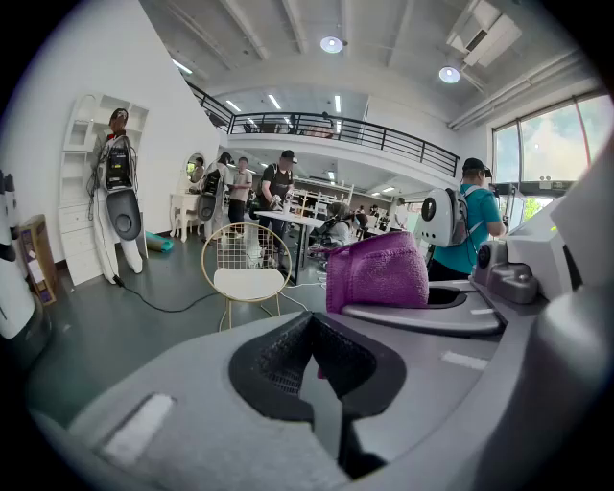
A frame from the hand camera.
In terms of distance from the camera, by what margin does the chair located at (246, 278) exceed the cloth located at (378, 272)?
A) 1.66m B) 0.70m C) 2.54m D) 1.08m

B

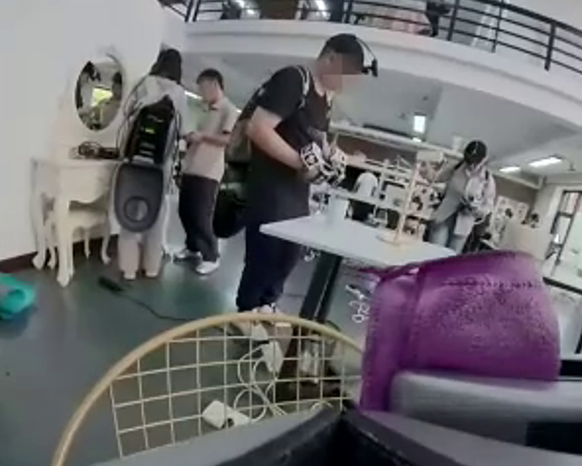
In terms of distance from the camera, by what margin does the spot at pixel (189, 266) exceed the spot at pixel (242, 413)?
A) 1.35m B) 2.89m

A

